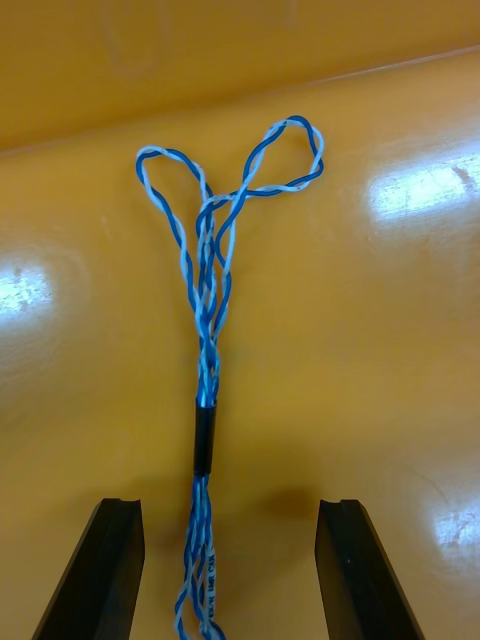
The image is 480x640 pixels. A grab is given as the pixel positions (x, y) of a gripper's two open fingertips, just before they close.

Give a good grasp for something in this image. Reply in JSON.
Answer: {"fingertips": [[204, 143], [297, 205]]}

